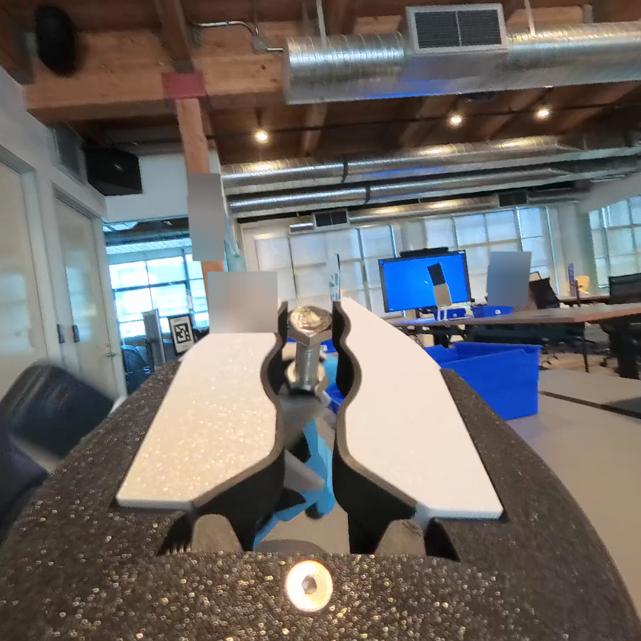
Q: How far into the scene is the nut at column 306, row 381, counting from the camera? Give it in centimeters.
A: The camera is 15.3 cm from the nut at column 306, row 381.
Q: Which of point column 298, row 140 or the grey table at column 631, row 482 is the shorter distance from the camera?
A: The closer one is the grey table at column 631, row 482.
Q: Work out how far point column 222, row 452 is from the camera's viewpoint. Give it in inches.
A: Point column 222, row 452 sits about 2.8 in away.
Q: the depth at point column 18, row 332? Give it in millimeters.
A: Its depth is about 2511 mm.
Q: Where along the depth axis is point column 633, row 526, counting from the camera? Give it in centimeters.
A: Around 28.7 cm.
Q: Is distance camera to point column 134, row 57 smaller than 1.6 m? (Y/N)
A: N
